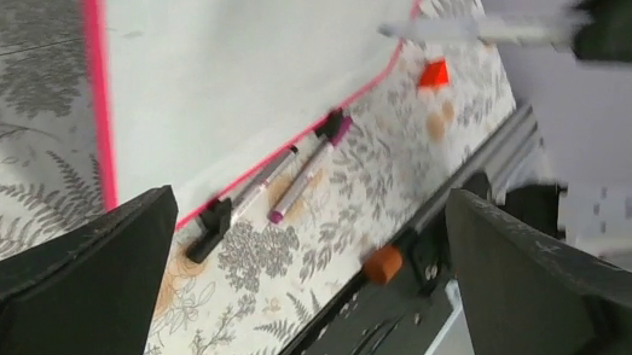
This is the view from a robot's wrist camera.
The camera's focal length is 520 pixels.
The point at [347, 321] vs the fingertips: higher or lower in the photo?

lower

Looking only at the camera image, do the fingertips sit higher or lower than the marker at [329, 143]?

lower

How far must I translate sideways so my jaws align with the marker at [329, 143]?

right 0.6 in

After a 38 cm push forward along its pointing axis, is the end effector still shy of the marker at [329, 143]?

no

